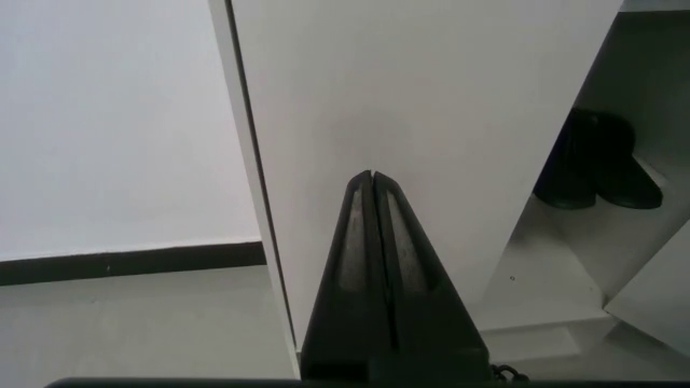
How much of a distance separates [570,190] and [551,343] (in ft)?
1.128

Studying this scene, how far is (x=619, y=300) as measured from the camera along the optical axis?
472 millimetres

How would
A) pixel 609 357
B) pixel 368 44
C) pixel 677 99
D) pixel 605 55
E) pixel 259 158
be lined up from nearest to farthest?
pixel 368 44 < pixel 259 158 < pixel 677 99 < pixel 605 55 < pixel 609 357

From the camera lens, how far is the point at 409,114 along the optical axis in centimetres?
22.7

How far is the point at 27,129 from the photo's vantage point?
0.490m

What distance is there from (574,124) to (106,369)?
2.542ft

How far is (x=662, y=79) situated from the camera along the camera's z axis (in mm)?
406

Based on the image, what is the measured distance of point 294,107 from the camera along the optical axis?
0.712ft

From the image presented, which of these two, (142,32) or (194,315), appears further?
(194,315)

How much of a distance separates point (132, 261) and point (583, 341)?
79.4 centimetres

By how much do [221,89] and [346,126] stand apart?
0.314 meters

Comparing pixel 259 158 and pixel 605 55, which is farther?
pixel 605 55

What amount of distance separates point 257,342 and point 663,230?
0.588m

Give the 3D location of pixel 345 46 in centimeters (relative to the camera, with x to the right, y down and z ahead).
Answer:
(0.2, -8.5, 19.7)

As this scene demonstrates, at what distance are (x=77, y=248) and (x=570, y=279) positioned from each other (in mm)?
831

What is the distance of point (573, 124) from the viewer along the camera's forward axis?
17.51 inches

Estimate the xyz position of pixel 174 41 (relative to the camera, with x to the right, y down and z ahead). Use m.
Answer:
(-0.206, -0.192, 0.433)

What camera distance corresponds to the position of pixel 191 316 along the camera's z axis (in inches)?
24.61

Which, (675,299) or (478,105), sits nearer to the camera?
(478,105)

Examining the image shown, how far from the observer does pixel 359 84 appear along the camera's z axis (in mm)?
211

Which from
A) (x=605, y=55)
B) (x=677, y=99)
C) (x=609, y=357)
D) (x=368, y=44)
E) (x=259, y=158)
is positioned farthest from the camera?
(x=609, y=357)

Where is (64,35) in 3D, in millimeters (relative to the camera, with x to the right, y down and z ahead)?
(-331, -194, 421)

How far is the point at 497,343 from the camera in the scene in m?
0.583
